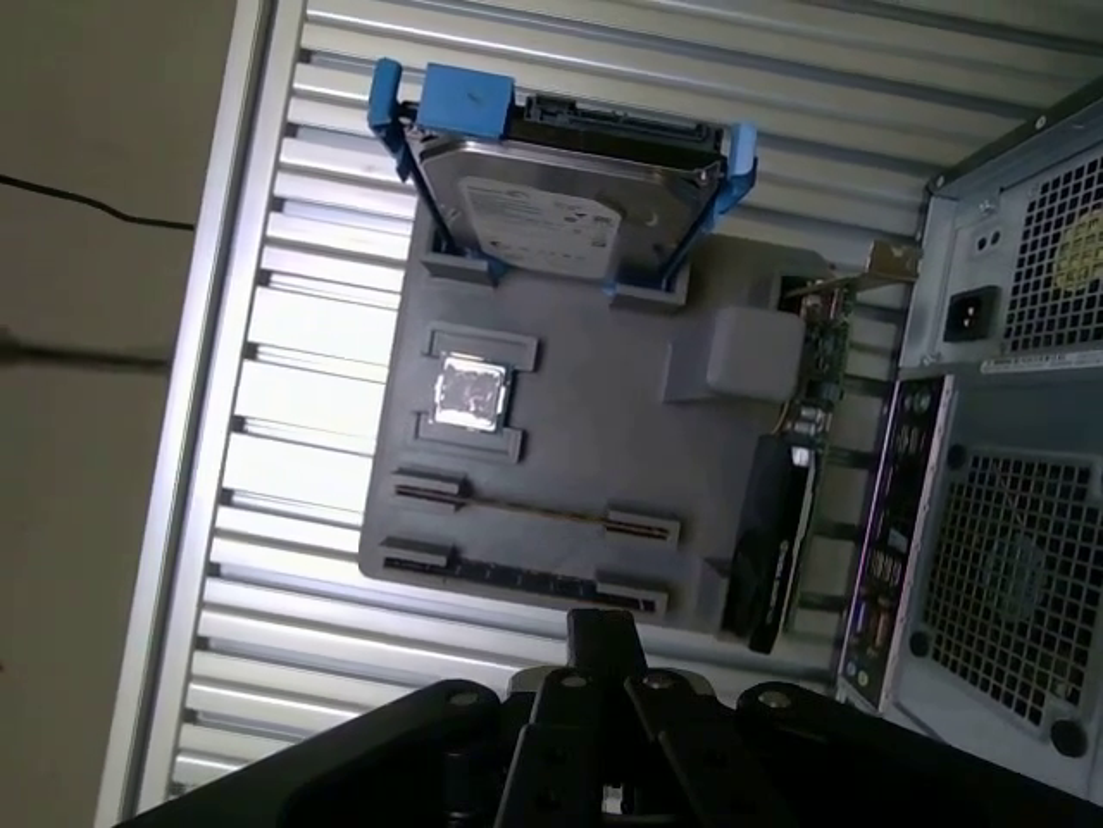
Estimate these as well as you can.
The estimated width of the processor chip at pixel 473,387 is 36 mm.
